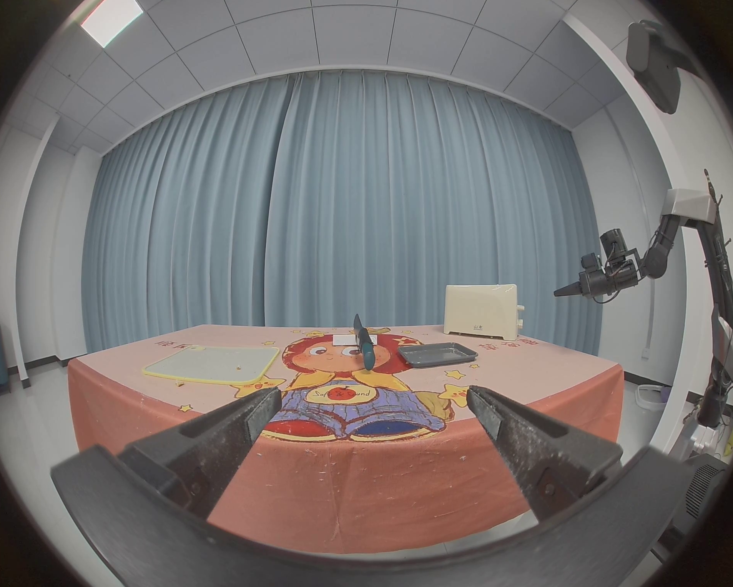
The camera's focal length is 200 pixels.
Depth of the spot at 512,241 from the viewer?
It's roughly 1299 mm from the lens.
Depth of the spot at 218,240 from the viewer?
It's roughly 1190 mm from the lens.
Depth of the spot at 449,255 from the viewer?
It's roughly 1285 mm from the lens.
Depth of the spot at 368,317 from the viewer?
It's roughly 1259 mm from the lens.
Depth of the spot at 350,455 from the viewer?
It's roughly 165 mm from the lens.
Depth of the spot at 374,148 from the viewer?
It's roughly 1251 mm from the lens.
